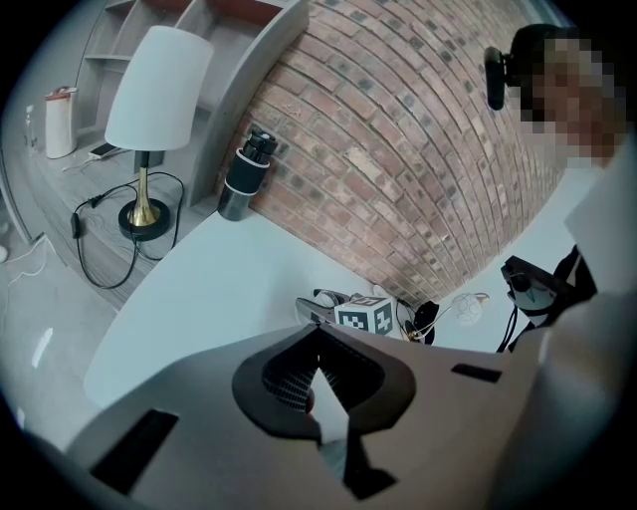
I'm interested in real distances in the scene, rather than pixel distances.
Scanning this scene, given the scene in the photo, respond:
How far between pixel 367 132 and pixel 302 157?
8.00 inches

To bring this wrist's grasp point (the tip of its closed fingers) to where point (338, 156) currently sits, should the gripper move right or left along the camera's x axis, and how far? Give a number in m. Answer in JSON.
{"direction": "right", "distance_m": 0.055}

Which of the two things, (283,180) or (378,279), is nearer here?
(283,180)

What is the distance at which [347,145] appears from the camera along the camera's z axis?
14.75 inches

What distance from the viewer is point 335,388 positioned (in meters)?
0.087

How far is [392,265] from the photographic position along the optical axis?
65.3 centimetres

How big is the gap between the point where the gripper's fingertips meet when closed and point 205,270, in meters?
0.297

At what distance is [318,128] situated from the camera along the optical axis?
34.9cm

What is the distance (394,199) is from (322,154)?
10.97 inches

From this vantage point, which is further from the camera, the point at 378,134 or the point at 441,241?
the point at 441,241

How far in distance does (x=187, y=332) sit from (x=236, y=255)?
20.7 cm

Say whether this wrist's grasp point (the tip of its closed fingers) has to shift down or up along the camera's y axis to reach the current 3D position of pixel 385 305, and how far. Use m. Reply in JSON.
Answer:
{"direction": "down", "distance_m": 0.033}

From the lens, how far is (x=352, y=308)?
0.728 ft

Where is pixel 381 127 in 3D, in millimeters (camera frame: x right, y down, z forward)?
(182, -352, 333)

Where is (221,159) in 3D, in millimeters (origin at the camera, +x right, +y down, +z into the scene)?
(-298, -287, 379)

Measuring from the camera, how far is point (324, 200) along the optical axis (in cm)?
48.2

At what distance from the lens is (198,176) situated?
31.6 centimetres

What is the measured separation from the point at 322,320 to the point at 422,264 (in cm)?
63.0

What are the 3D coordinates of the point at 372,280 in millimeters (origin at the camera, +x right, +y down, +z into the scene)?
(277, 143, 718)

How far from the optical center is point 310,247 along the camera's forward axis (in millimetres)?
584

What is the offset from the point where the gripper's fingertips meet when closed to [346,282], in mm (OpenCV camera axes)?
(111, 70, 481)

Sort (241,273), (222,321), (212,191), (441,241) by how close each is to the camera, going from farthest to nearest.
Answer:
1. (441,241)
2. (212,191)
3. (241,273)
4. (222,321)

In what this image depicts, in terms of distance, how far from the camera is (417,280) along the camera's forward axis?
71.9cm

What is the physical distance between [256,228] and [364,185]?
1.225ft

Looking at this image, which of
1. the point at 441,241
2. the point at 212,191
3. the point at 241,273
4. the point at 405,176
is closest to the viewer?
the point at 241,273

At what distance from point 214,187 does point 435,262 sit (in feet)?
3.306

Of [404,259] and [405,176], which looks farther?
[404,259]
